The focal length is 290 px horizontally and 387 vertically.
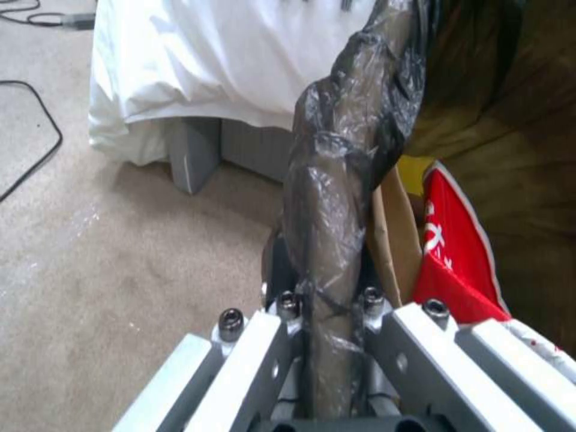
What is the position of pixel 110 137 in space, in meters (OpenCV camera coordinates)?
(-0.348, -0.115, 0.578)

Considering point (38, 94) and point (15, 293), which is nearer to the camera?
point (15, 293)

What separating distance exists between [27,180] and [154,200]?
25.4cm

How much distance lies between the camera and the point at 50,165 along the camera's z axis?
63.0cm

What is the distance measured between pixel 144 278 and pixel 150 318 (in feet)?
0.209

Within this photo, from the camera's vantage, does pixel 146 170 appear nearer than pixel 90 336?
No

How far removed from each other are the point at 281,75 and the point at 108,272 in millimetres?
383

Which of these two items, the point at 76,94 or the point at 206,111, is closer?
the point at 206,111

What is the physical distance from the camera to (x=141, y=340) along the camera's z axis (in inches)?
17.34

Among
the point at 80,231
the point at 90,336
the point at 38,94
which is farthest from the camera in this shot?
the point at 38,94

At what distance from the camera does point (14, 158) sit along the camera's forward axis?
62.4cm

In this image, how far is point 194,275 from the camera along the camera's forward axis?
520 millimetres

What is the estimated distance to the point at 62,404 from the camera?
38.3cm

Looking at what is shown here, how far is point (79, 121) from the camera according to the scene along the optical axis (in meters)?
0.732

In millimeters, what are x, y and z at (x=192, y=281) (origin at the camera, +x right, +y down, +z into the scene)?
(-164, 87, 513)

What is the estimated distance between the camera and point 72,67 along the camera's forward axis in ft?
2.856

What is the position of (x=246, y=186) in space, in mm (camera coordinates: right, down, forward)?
(-94, -51, 694)

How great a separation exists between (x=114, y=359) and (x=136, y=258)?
0.143 m

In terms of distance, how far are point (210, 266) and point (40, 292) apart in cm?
26.7

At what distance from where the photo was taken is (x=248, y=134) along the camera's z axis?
683 millimetres

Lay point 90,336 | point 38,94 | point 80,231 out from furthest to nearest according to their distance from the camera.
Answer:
point 38,94
point 80,231
point 90,336

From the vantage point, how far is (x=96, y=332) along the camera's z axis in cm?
44.0

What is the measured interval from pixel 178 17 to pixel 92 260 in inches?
13.52
